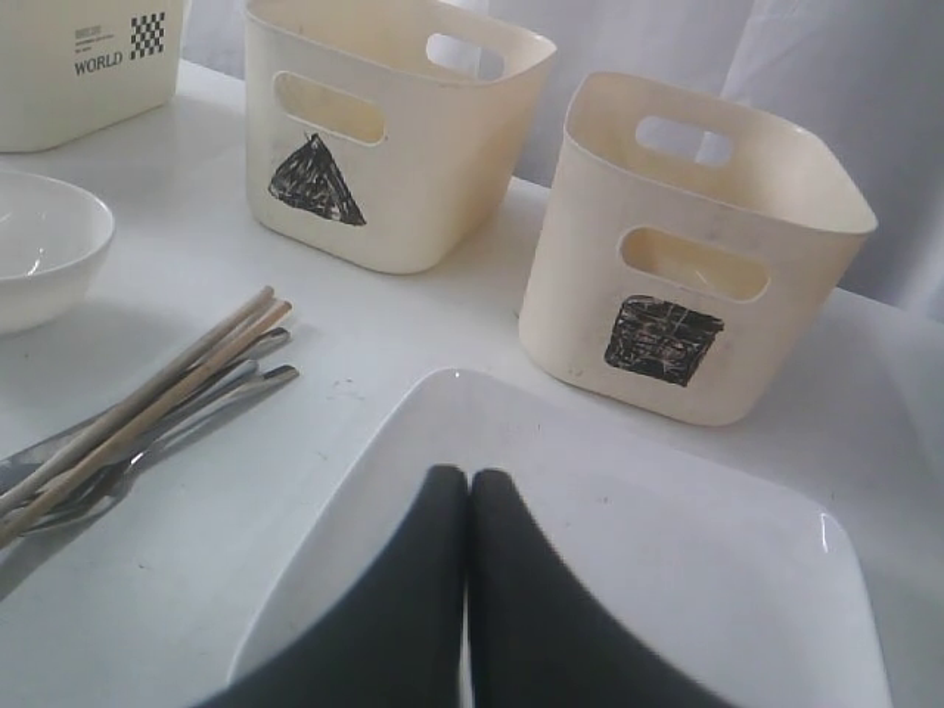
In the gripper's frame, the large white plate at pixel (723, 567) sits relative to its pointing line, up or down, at 16.3 centimeters down.
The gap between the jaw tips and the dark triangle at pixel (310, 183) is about 41.1 centimeters.
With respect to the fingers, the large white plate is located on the right.
